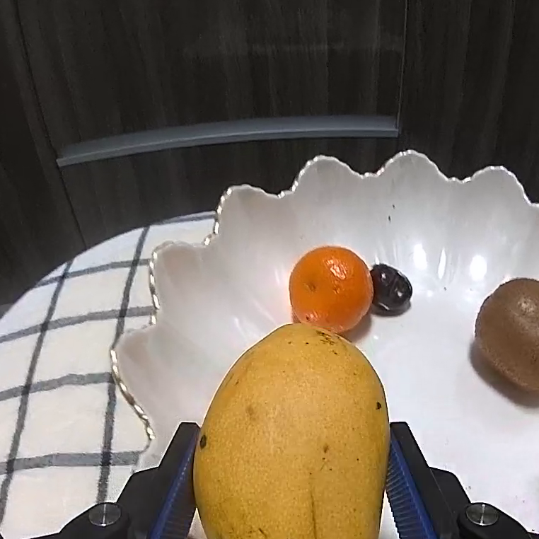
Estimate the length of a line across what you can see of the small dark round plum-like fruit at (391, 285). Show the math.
True size ≈ 2.9 cm
Opposite edges: (391, 267), (393, 315)
Size in the image = √((393 - 391)² + (315 - 267)²) = 48 px
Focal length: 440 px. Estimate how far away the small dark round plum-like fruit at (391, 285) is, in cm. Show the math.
Distance from the camera = focal length × true size / size in the image = 440 × 2.9 / 48 = 26.6 cm
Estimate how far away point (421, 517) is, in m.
0.076
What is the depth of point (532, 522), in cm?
16.5
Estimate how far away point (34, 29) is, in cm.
47.5
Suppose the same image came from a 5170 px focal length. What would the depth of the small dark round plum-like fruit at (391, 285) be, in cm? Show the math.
Distance from the camera = focal length × true size / size in the image = 5170 × 2.9 / 48 = 312.4 cm
